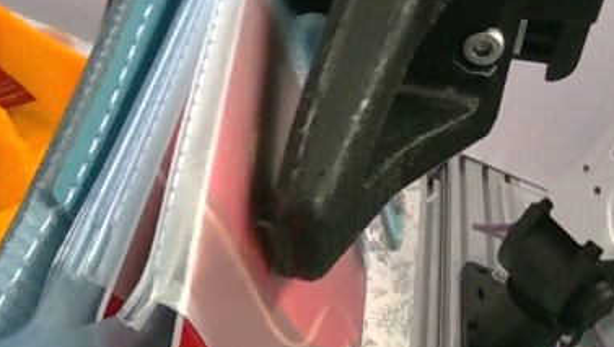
Query: How much distance separates the camera from the point at <311, 235>?
1: 137 mm
2: 83 mm
3: 228 mm
Result: 2: 83 mm
Query: How far is the point at <194, 38> from me, looking through this camera?
1: 41 mm
2: 83 mm
Result: 2: 83 mm
Query: Assess if the point at <15, 72> is at a larger distance from the camera than the point at <248, 277>.
1: No
2: Yes
Result: 2: Yes
